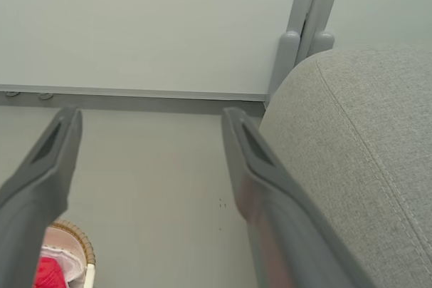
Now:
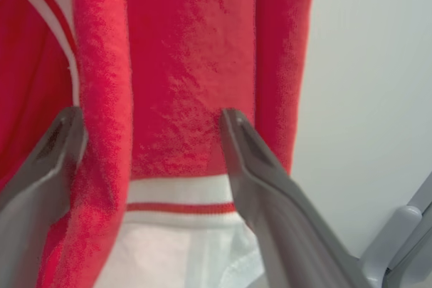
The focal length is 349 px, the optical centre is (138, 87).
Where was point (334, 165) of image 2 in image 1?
[221, 19]
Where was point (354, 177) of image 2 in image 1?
[239, 24]
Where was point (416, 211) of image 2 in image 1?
[295, 34]
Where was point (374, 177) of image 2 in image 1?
[254, 17]
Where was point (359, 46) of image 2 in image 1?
out of view
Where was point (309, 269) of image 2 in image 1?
on the gripper
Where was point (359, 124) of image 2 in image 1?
out of view
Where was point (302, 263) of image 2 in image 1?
on the gripper
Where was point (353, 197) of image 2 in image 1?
[244, 42]
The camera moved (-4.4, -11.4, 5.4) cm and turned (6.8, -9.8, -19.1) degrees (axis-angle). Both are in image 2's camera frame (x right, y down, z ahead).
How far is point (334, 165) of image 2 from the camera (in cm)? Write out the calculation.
Same point in image 1: (221, 19)
Lens distortion: small
Without the rotation = (221, 19) rotated by (-6.8, 9.8, 19.1) degrees = (297, 100)
Parallax in y = 100 - 165 = -65 px
Pixels from centre = 100 - 87 = 13 px
Depth = (focal length · move down - pixels from centre · move ahead) / parallax = (349 · (-11.4) - 13 · 5.4) / (-65) = (-3978.6 - 70.2) / (-65) = -4048.8 / (-65) = 62.3 cm
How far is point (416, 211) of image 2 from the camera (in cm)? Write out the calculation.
Same point in image 1: (295, 34)
Lens distortion: too large to triangulate
Depth ≈ 57.9 cm
